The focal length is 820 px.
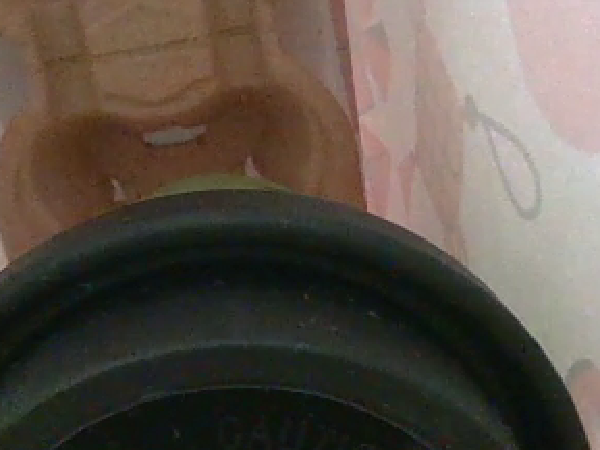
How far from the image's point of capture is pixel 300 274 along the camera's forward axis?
8.7 cm

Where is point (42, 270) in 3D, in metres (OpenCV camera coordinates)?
(-0.027, 0.005, 0.084)

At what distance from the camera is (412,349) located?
0.271 ft

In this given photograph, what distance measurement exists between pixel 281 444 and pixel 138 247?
0.082 feet

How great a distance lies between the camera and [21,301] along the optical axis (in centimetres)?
8.4

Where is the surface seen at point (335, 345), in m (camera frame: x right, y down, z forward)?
(0.003, 0.011, 0.076)

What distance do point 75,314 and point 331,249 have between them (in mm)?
28

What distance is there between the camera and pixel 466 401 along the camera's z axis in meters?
0.080

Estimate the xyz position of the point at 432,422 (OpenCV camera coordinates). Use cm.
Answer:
(1.2, 1.8, 7.6)

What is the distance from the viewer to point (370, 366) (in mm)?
75

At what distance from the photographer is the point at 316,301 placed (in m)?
0.083

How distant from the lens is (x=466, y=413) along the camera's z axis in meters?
0.077

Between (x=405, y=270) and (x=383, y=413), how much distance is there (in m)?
0.018

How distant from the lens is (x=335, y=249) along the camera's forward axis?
0.087 meters

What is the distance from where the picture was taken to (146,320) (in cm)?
7.9
